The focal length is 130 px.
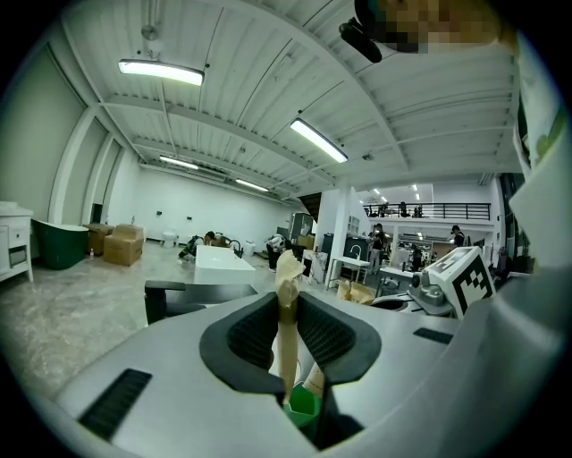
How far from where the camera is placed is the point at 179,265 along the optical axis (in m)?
2.744

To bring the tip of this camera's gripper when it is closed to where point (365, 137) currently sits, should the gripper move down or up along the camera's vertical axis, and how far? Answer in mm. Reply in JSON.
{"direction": "up", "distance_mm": 1694}

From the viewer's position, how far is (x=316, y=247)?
4.119 meters

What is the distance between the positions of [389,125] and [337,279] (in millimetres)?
3430

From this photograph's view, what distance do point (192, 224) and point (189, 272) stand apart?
242.3 cm

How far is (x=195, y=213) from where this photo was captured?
4345 millimetres

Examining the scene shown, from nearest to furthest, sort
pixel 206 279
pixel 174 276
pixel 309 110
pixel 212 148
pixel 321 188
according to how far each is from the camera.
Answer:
pixel 206 279 → pixel 309 110 → pixel 174 276 → pixel 212 148 → pixel 321 188

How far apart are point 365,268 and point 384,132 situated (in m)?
2.813

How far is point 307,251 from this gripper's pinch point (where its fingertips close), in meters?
3.770

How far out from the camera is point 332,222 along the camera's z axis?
14.931 feet

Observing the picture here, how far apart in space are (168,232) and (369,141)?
6263 mm

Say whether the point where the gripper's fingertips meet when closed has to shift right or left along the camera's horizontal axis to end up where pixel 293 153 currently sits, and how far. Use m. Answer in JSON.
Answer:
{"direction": "right", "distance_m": 0.175}

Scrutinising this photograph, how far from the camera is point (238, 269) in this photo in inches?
67.02

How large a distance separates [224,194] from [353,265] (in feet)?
15.994

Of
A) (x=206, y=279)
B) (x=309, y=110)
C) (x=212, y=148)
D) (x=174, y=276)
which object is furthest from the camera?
(x=212, y=148)

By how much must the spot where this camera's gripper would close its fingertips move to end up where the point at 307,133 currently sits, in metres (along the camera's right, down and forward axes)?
(0.326, -1.486, 1.699)

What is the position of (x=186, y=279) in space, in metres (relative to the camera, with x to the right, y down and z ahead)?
(-1.942, 1.015, 2.198)

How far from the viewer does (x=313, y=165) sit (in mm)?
3387

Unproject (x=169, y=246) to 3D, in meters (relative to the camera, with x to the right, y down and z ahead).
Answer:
(-4.141, 0.671, 3.917)

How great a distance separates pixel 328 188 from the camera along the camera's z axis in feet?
13.493

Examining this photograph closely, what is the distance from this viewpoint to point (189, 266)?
2.870 meters

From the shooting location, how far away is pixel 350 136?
6.793ft

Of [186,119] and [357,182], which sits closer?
[186,119]

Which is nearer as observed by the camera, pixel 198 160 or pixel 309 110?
pixel 309 110

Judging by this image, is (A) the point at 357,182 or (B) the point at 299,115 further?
(A) the point at 357,182

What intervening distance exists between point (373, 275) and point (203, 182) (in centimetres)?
674.0

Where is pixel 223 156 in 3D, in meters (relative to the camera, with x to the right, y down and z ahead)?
(-1.870, -2.131, 3.604)
